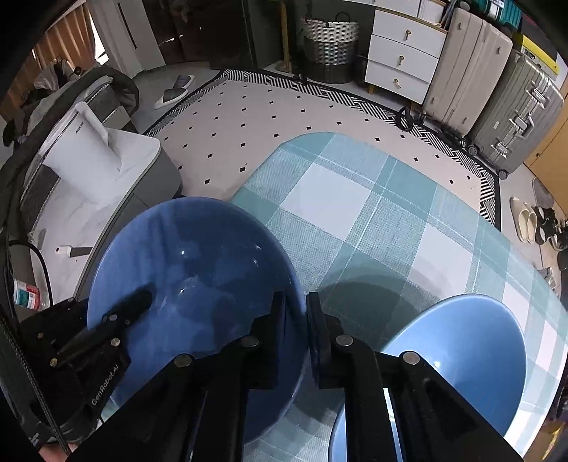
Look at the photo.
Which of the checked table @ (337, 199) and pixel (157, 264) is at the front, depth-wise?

pixel (157, 264)

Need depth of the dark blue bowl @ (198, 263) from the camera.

170 millimetres

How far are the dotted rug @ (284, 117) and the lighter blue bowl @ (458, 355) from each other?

1048 millimetres

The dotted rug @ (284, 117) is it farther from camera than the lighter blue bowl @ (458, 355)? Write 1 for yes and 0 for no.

1

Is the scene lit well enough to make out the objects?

Yes, it is well lit

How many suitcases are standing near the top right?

Two

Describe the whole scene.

A black gripper is holding a dark blue bowl above a table with a blue and white checked cloth, and a lighter blue bowl sits nearby. Beyond the table there is a pale rug with black dots and a patterned border. Around it are white drawers, a woven basket, suitcases and some shoes.

